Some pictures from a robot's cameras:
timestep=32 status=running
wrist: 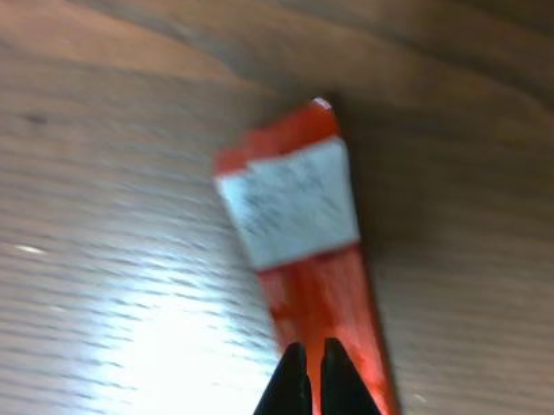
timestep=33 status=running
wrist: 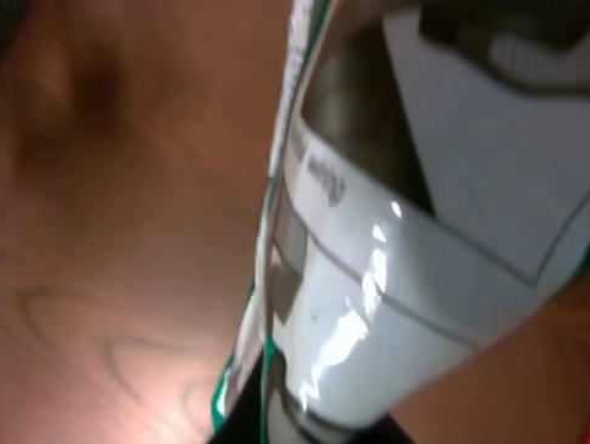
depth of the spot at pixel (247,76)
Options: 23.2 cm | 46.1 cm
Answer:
46.1 cm
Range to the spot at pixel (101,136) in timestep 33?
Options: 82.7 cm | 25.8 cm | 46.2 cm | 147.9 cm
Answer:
46.2 cm
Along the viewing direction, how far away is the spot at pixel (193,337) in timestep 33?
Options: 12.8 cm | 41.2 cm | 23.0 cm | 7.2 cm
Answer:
41.2 cm
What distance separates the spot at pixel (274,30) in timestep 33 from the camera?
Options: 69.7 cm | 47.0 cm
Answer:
47.0 cm
